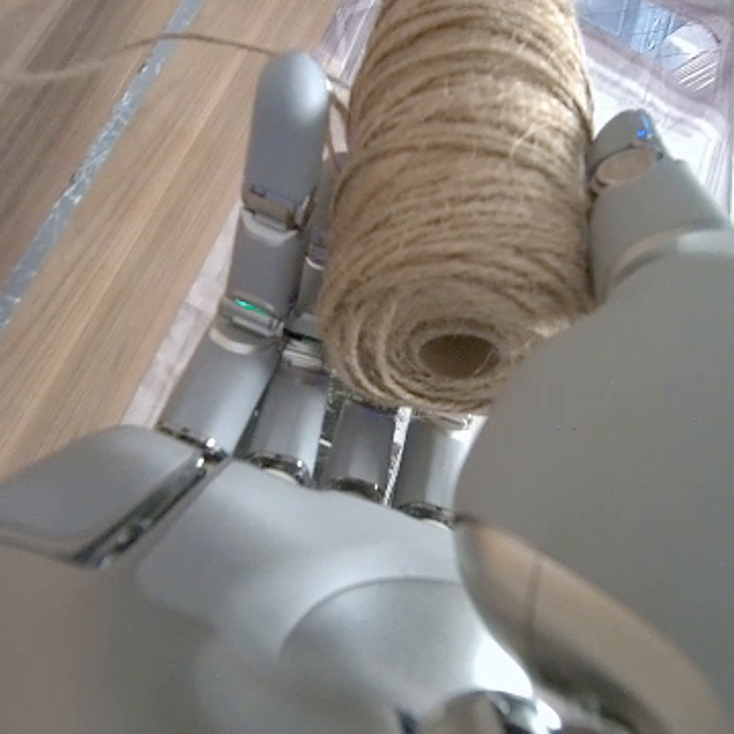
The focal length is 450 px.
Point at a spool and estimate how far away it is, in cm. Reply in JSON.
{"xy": [457, 194], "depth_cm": 8.2}
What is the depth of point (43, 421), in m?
0.345
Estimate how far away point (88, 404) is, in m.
0.403
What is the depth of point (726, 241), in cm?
7.0
